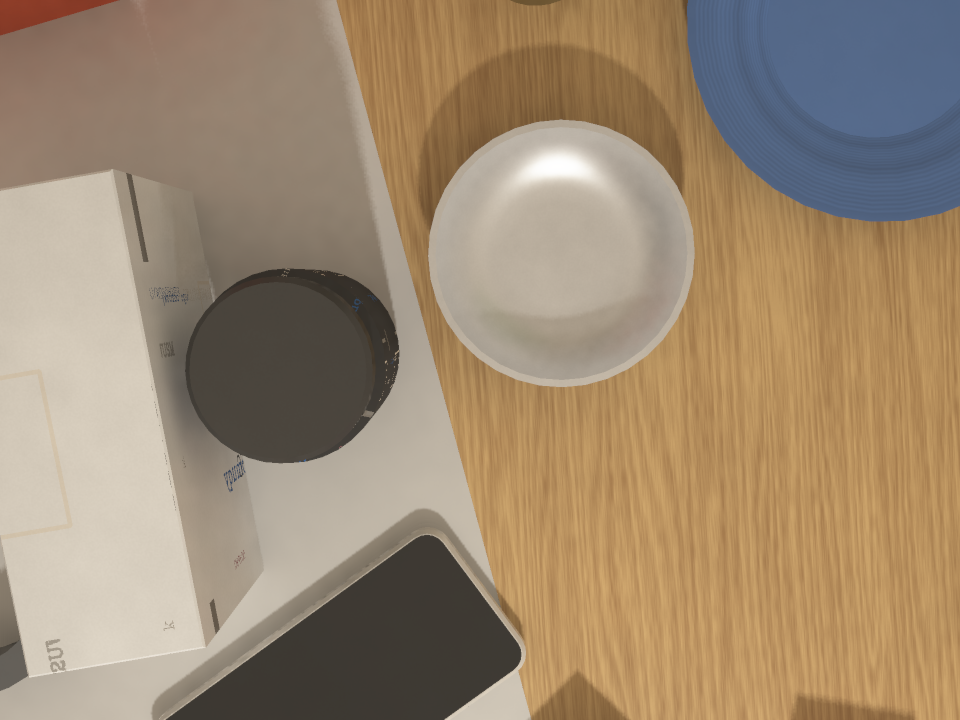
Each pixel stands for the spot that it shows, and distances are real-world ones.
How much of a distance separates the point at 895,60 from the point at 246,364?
29.7 cm

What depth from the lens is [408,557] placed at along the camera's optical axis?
49.0cm

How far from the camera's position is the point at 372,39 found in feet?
1.583

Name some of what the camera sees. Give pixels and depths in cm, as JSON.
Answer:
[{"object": "bowl", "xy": [561, 253], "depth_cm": 48.5}, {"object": "jar", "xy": [291, 364], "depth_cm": 39.6}]

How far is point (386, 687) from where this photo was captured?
494 mm

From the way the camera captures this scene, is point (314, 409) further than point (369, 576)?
No

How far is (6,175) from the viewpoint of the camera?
19.17 inches

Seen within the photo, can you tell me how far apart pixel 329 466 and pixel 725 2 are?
0.256 metres

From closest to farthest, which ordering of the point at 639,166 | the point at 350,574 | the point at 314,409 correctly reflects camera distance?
the point at 314,409 → the point at 639,166 → the point at 350,574

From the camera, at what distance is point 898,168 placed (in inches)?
18.70

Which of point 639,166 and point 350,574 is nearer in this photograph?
point 639,166

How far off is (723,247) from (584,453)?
107 millimetres

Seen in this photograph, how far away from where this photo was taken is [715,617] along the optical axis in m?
0.500

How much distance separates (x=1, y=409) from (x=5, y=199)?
7.1 centimetres

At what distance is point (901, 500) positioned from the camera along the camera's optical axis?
496 millimetres

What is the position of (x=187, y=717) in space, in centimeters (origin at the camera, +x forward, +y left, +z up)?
(49.5, 12.7, -15.5)

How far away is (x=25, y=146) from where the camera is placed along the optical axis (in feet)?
1.594

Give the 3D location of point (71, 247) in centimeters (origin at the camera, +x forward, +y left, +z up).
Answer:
(38.3, 13.7, 3.8)
